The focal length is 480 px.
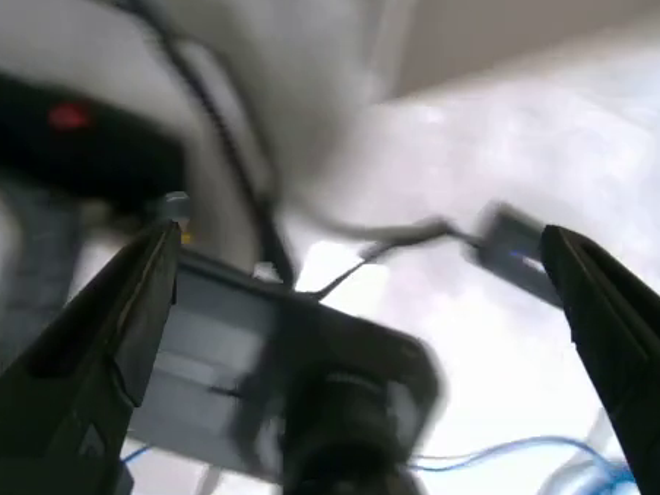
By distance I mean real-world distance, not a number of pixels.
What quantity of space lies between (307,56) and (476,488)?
87.3 cm

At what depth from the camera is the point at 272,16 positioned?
0.72 metres

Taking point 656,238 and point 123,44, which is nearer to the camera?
point 123,44

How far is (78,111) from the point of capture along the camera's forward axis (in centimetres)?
51.2

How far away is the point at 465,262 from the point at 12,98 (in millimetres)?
686

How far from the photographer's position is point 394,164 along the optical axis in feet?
2.61

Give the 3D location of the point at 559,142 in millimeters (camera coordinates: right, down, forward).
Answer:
(384, -176, 798)

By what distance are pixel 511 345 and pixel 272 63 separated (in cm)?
64.1

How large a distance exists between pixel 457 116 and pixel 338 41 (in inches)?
8.90

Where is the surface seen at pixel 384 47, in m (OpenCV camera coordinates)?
(0.085, -0.313, 0.746)

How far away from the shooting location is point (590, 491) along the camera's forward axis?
953mm

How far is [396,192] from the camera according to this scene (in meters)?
0.81

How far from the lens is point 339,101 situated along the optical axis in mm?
765

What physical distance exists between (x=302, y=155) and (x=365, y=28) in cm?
21.8

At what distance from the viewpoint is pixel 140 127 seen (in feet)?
1.73

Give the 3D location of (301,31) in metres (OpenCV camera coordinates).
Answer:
(-0.044, -0.333, 0.733)

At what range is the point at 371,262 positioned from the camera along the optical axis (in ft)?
2.73

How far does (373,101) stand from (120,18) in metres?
0.40

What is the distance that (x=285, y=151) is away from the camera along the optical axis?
30.88 inches
